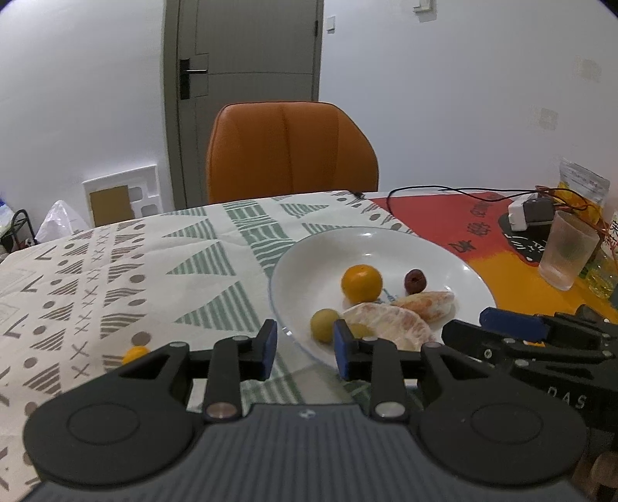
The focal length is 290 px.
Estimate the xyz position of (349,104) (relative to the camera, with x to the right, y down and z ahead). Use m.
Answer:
(0.216, -0.776, 1.298)

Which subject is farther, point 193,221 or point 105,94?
point 105,94

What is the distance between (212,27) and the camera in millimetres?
1096

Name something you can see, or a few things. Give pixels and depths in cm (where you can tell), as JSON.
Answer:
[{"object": "cup", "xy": [567, 255]}, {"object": "printed cloth", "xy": [155, 270], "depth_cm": 29.7}, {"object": "chair", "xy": [290, 150], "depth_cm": 73.7}]

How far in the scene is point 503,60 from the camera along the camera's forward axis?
52.5 cm

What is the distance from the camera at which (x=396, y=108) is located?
1019 mm

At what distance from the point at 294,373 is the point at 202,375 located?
0.126 meters

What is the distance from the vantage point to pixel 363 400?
18.8cm

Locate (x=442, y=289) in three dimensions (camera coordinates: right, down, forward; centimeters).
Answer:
(14.2, 3.3, 27.6)

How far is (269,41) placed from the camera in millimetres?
1257

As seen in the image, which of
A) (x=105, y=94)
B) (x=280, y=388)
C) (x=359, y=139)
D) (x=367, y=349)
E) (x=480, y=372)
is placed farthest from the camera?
(x=105, y=94)

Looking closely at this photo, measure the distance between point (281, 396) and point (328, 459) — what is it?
15.7cm

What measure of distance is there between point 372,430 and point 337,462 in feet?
0.038

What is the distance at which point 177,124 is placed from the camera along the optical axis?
52.03 inches

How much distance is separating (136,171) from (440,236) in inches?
60.17

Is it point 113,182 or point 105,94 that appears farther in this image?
point 113,182

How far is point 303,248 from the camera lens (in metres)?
0.288

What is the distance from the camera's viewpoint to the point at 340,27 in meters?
1.151
